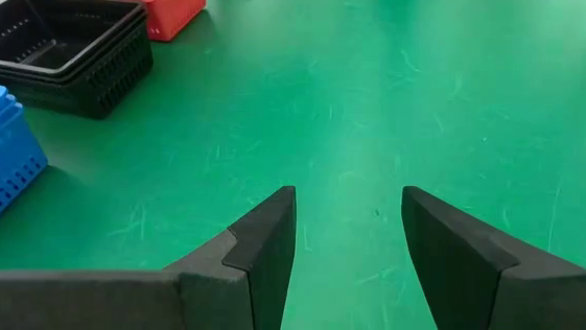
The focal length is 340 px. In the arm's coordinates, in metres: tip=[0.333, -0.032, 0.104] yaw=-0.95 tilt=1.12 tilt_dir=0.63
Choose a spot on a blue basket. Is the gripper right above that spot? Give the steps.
Blue basket: pixel (12, 158)
Spot straight below the gripper: (339, 316)
Offset right in the image ~ -0.237 m
Offset up in the image ~ 0.102 m
Image right, in the arm's axes = (cos(yaw), sin(yaw)) = (cos(-0.95), sin(-0.95)) = (0.582, -0.813)
Image up, in the arm's axes = (-sin(yaw), cos(yaw)) = (0.813, 0.582)
Move = offset right * image right + offset up * image up = -0.237 * (0.582, -0.813) + 0.102 * (0.813, 0.582) = (-0.055, 0.252) m
Target = tip + move = (0.333, -0.032) + (-0.055, 0.252) = (0.278, 0.220) m
Length of the move = sqrt((-0.055)**2 + 0.252**2) = 0.258 m
Lined up (within 0.02 m)? 0.258 >= 0.02, so no
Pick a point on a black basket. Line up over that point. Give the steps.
Black basket: pixel (69, 44)
Spot straight below the gripper: (339, 316)
Offset right in the image ~ -0.293 m
Offset up in the image ~ 0.285 m
Image right, in the arm's axes = (cos(yaw), sin(yaw)) = (cos(-0.95), sin(-0.95)) = (0.582, -0.813)
Image up, in the arm's axes = (-sin(yaw), cos(yaw)) = (0.813, 0.582)
Move = offset right * image right + offset up * image up = -0.293 * (0.582, -0.813) + 0.285 * (0.813, 0.582) = (0.061, 0.404) m
Target = tip + move = (0.333, -0.032) + (0.061, 0.404) = (0.394, 0.372) m
Length of the move = sqrt(0.061**2 + 0.404**2) = 0.409 m
Lined up before the move (within 0.02 m)? 0.409 >= 0.02, so no
